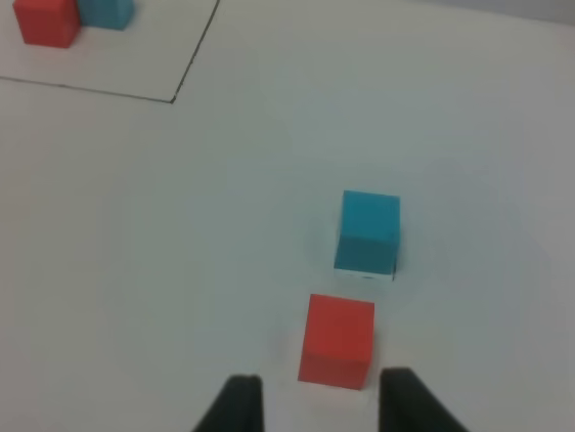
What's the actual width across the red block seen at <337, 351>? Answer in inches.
1.5 in
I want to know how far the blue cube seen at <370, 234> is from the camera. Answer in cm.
39.9 cm
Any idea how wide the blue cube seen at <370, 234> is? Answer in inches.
1.6 in
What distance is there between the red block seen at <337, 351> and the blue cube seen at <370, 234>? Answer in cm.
9.1 cm
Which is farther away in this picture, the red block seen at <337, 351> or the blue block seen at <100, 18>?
the blue block
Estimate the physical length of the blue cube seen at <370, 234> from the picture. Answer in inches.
2.2 in
